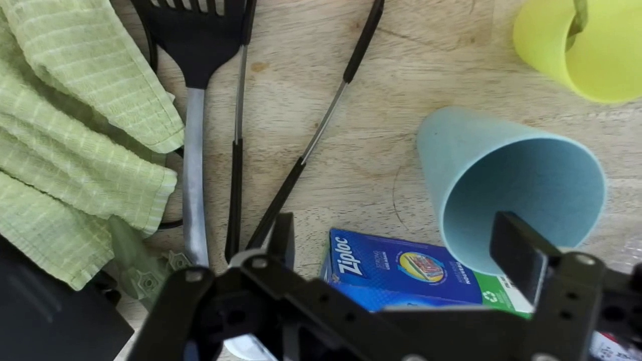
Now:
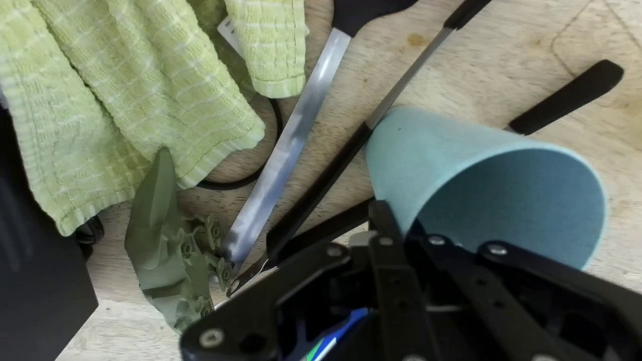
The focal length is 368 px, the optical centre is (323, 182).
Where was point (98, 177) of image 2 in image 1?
[88, 245]
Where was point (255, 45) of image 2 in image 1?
[130, 126]
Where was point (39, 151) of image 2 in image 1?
[30, 243]
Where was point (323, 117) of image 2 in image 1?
[223, 148]
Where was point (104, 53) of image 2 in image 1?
[43, 169]
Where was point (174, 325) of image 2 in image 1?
hidden
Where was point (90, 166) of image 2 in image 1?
[79, 239]
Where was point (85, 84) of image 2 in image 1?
[42, 192]
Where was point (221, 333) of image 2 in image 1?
on the gripper
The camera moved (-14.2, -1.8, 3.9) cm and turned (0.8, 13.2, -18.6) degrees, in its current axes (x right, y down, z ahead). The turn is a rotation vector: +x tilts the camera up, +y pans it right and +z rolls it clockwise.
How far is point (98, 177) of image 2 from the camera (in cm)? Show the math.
Match in image 1: (88, 245)
Lens distortion: small
With the camera's turn undone = (88, 245) rotated by (-0.8, -13.2, 18.6) degrees = (-65, 153)
Parallax in x = -65 - 98 = -163 px
Pixels from centre = -65 - 323 = -388 px
Depth = (focal length × move right - pixels from centre × move ahead) / parallax = (368 × (-14.2) - (-388) × 3.9) / (-163) = (-5225.6 - (-1513.2)) / (-163) = -3712.4 / (-163) = 22.8 cm
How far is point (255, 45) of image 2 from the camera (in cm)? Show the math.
Match in image 1: (130, 126)
Lens distortion: small
With the camera's turn undone = (130, 126) rotated by (-0.8, -13.2, 18.6) degrees = (41, 40)
Parallax in x = 41 - 255 = -214 px
Pixels from centre = 41 - 323 = -282 px
Depth = (focal length × move right - pixels from centre × move ahead) / parallax = (368 × (-14.2) - (-282) × 3.9) / (-214) = (-5225.6 - (-1099.8)) / (-214) = -4125.8 / (-214) = 19.3 cm
